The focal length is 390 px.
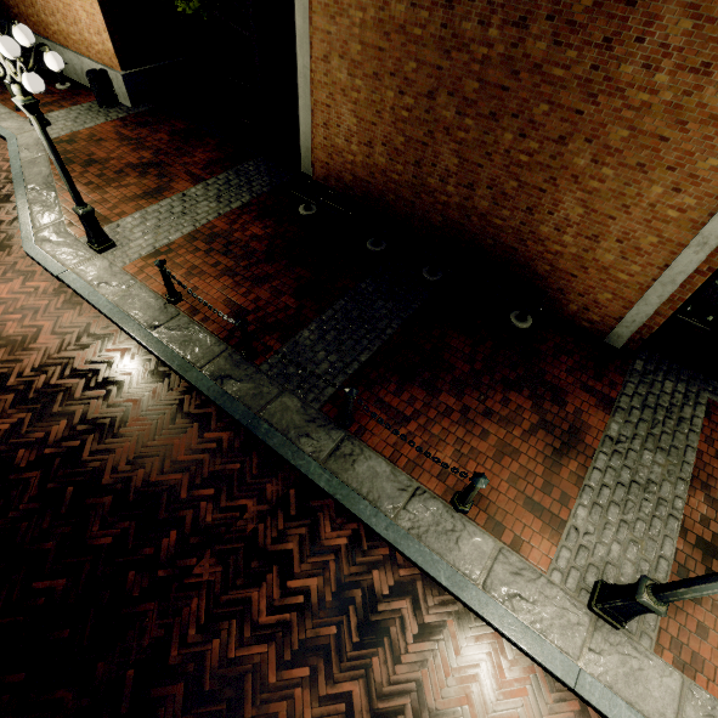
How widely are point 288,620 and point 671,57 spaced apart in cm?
808

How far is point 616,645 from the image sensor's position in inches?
172

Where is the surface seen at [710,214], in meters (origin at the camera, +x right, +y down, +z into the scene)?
(4.85, -1.99, 5.47)

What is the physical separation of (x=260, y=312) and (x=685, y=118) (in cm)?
670

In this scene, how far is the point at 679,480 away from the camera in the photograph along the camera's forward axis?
571cm

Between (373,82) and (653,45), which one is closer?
(653,45)

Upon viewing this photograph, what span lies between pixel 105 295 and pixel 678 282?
9655mm

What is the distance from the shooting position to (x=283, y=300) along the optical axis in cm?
741

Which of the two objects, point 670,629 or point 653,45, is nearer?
point 670,629

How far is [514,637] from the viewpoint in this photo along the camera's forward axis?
4.33 meters

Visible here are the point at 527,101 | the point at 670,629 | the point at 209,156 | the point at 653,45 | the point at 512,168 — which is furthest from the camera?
the point at 209,156

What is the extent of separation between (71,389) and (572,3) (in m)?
8.80

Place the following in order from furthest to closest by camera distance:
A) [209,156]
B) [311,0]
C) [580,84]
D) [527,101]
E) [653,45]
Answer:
1. [209,156]
2. [311,0]
3. [527,101]
4. [580,84]
5. [653,45]

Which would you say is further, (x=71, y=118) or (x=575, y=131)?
(x=71, y=118)

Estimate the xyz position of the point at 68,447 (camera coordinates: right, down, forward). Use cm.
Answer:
(-411, 126, 544)

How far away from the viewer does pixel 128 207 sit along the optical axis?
29.1 ft

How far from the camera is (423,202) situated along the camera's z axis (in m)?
8.07

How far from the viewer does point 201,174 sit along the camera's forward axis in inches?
393

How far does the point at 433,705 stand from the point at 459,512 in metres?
2.05

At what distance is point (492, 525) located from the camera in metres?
5.12

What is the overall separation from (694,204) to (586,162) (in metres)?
1.56

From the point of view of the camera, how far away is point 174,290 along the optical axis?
7.00 meters

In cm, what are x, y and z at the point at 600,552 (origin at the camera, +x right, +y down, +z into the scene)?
(313, 251, 499)
